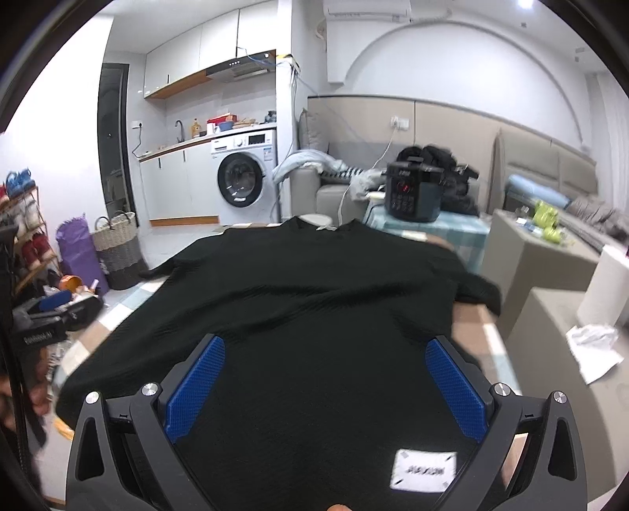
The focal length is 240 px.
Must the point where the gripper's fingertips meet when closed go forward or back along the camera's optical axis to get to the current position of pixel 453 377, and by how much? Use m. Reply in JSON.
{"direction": "back", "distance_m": 0.052}

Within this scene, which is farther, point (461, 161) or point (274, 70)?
point (461, 161)

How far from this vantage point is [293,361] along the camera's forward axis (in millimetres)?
268

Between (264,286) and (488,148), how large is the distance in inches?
125.18

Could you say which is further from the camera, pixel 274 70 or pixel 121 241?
pixel 274 70

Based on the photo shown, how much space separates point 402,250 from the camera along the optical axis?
0.510m

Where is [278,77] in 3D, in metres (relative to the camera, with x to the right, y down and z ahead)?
(-0.423, -1.774, 1.656)

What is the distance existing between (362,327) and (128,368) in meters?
0.324

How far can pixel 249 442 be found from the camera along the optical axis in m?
0.168

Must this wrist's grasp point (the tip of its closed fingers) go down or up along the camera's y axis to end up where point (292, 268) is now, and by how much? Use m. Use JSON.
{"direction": "up", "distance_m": 0.041}

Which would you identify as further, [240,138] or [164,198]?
[164,198]

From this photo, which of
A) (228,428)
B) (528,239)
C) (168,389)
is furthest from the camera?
(528,239)

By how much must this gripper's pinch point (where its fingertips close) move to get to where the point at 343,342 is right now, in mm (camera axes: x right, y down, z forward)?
(22, 52, 165)

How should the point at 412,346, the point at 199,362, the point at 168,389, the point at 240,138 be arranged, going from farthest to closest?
1. the point at 240,138
2. the point at 412,346
3. the point at 199,362
4. the point at 168,389

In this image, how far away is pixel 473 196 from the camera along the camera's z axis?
1464mm

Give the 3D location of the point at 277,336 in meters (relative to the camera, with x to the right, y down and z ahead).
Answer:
(-0.062, 0.085, 0.304)

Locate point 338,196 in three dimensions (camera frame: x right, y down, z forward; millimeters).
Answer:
(98, -540, 1693)

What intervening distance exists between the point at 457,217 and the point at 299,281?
1090 millimetres

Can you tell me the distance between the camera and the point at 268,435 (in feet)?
0.584

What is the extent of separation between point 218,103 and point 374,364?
322.4 centimetres

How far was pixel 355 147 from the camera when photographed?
7.763 feet

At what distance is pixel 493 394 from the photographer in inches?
2.33

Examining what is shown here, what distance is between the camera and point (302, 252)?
520mm

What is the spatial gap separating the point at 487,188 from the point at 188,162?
11.708 ft

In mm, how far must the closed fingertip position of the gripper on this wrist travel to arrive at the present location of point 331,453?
126

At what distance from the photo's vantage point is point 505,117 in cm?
191.8

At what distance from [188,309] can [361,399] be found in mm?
290
